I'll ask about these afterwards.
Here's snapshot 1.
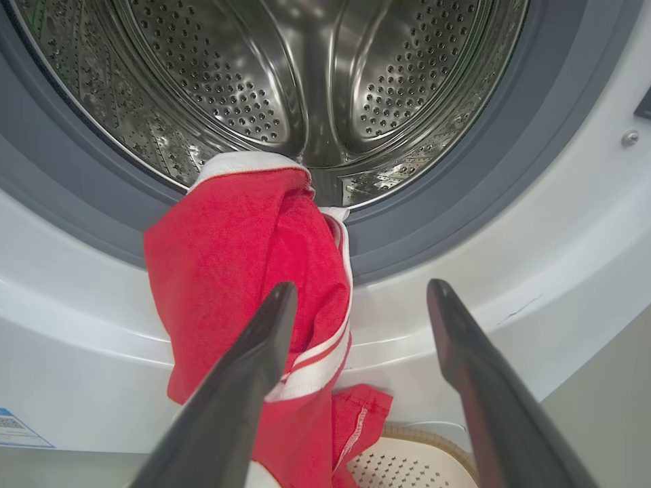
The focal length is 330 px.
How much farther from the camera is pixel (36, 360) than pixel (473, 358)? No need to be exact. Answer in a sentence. The additional distance from the camera to pixel (36, 360), beyond pixel (473, 358), is 0.20 m.
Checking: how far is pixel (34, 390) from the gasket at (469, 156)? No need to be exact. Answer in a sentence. The Euclidean distance from pixel (34, 390) to the gasket at (469, 156) measures 0.41 m.
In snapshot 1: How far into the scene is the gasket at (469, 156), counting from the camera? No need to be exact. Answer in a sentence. The image puts the gasket at (469, 156) at a depth of 0.20 m.
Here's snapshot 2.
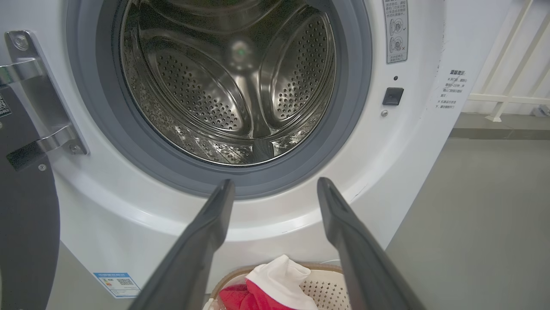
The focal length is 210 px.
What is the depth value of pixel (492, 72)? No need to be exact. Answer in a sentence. The z-distance from the camera to pixel (492, 72) is 1.27 m.
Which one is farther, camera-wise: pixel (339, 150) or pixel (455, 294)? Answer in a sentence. In this photo, of pixel (339, 150) and pixel (455, 294), the more distant one is pixel (455, 294).
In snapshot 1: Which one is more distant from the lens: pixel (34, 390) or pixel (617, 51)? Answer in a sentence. Given pixel (34, 390) and pixel (617, 51), the farther one from the lens is pixel (34, 390).
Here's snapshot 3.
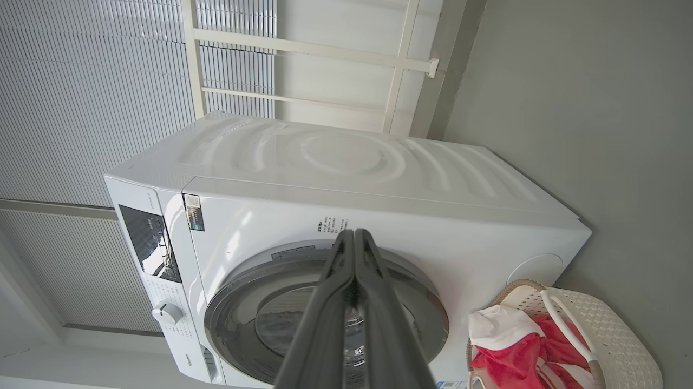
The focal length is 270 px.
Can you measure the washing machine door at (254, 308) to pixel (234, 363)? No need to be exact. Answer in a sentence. The estimated distance from pixel (234, 363) to the washing machine door at (254, 308) is 0.16 m.
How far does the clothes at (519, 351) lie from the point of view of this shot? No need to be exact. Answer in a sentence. Along the camera's viewing axis, the clothes at (519, 351) are 0.45 m out.
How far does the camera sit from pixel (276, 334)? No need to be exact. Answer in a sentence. Pixel (276, 334) lies at roughly 0.62 m from the camera.
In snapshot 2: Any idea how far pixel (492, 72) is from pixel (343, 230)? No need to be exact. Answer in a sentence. As the crow flies, pixel (492, 72) to pixel (343, 230) is 1.90 m.
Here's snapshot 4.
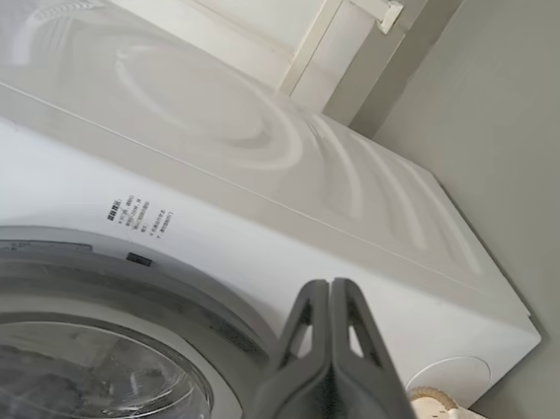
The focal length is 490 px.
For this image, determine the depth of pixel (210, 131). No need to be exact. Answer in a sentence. The distance from the camera to pixel (210, 131) is 0.54 m.
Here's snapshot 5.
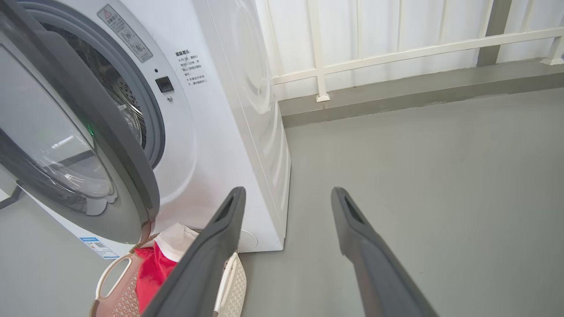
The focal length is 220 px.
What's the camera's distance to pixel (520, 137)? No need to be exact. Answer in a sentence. Seen from the camera, pixel (520, 137) lies at a depth of 0.72 m.
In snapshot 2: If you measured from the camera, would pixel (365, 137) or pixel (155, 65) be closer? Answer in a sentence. Between pixel (365, 137) and pixel (155, 65), the one more in the foreground is pixel (365, 137).
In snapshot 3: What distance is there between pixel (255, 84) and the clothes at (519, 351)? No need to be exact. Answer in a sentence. The segment joining pixel (255, 84) and the clothes at (519, 351) has a length of 1.32 m.
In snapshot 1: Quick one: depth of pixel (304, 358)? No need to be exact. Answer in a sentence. Looking through the camera, pixel (304, 358) is about 0.18 m away.
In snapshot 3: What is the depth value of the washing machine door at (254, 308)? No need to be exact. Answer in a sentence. From the lens, the washing machine door at (254, 308) is about 0.52 m away.
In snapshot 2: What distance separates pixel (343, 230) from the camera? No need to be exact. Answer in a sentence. In camera coordinates, pixel (343, 230) has a depth of 0.07 m.
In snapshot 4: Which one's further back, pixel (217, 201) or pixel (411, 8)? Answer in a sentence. Comparing pixel (217, 201) with pixel (411, 8), the object at greater depth is pixel (411, 8).
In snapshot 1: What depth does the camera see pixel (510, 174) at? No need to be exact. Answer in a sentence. The camera sees pixel (510, 174) at a depth of 0.17 m.
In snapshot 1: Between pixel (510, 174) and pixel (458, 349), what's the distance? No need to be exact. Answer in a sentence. The distance separating pixel (510, 174) and pixel (458, 349) is roughly 0.14 m.
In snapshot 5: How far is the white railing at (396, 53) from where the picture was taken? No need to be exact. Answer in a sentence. The distance between the lens and the white railing at (396, 53) is 1.11 m.
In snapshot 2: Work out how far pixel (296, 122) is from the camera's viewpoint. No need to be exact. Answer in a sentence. Seen from the camera, pixel (296, 122) lies at a depth of 0.63 m.
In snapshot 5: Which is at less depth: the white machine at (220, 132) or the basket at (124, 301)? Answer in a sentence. From the camera's viewpoint, the closer of the white machine at (220, 132) and the basket at (124, 301) is the white machine.
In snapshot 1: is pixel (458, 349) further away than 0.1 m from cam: nope
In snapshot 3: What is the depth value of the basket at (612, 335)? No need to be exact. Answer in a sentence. Looking through the camera, the basket at (612, 335) is about 0.36 m away.
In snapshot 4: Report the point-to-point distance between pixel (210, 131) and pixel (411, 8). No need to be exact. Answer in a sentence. The vector from pixel (210, 131) to pixel (411, 8) has a length of 0.81 m.
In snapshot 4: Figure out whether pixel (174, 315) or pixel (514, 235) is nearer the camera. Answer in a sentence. Of pixel (514, 235) and pixel (174, 315), the shallower in depth is pixel (174, 315).
